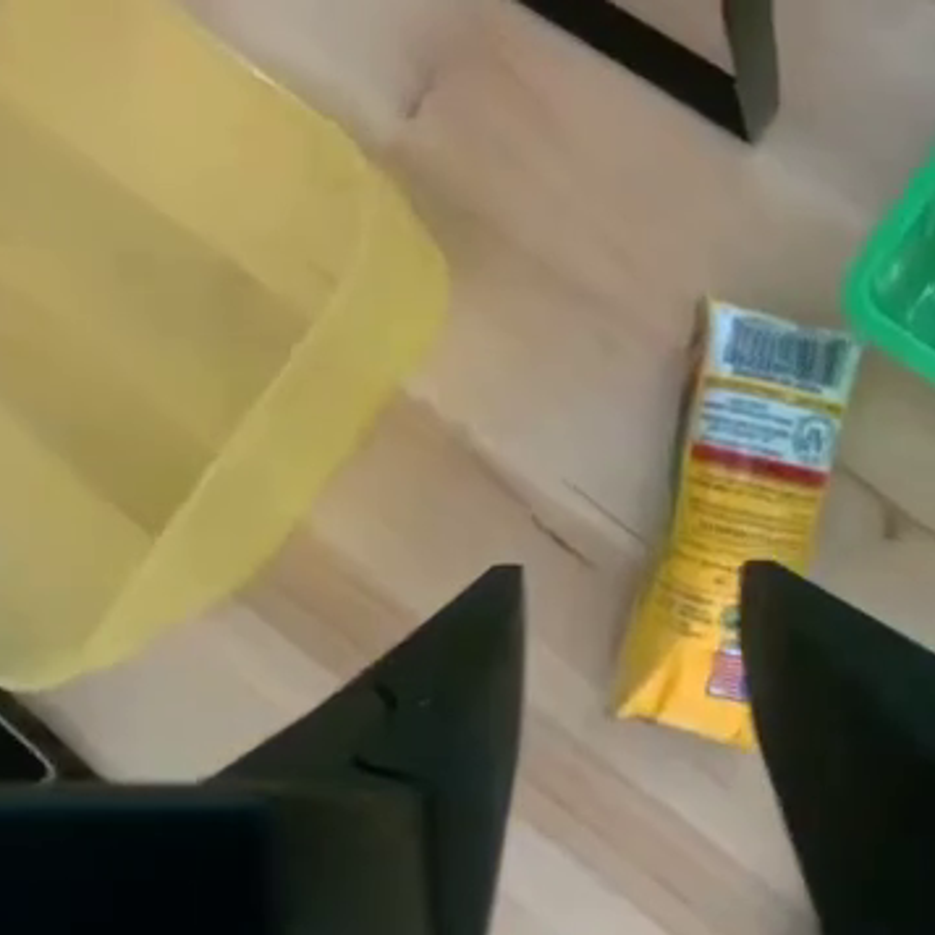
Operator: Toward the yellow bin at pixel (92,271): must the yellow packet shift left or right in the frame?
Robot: Left.
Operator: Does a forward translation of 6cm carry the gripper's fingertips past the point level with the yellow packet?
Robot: No.
